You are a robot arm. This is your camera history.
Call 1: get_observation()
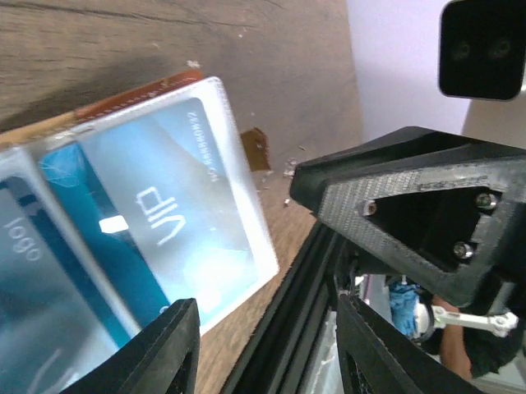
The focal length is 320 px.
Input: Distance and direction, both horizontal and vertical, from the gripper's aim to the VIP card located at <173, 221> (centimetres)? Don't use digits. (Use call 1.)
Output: left three centimetres and up two centimetres
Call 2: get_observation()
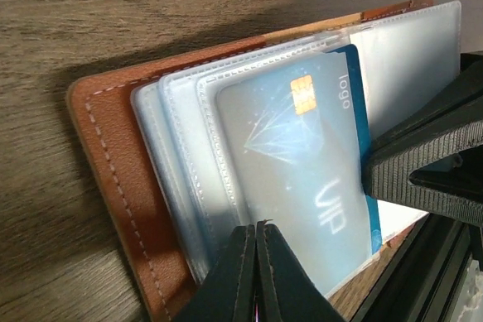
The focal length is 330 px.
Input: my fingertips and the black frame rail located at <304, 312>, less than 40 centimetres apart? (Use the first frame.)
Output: yes
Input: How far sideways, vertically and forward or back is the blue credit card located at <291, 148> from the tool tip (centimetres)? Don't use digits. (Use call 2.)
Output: right one centimetre, up two centimetres and forward two centimetres
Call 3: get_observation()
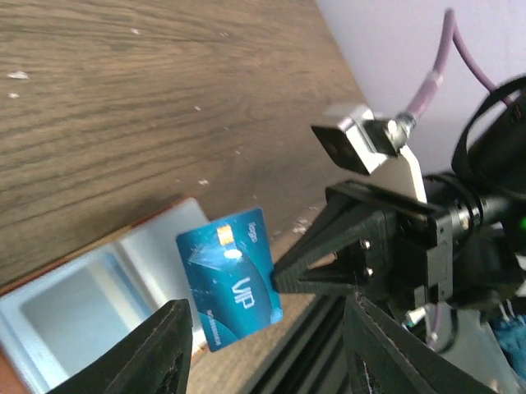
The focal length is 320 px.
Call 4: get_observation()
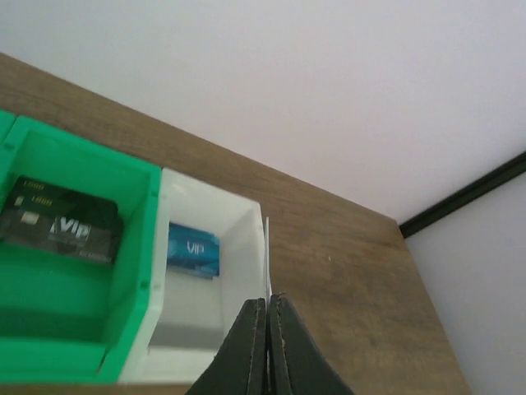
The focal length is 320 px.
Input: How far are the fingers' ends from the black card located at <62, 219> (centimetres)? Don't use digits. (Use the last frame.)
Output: twenty-seven centimetres
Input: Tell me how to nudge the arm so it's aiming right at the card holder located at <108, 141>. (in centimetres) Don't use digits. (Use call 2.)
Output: left three centimetres and up four centimetres
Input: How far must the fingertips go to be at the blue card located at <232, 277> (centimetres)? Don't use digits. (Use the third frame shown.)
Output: nine centimetres
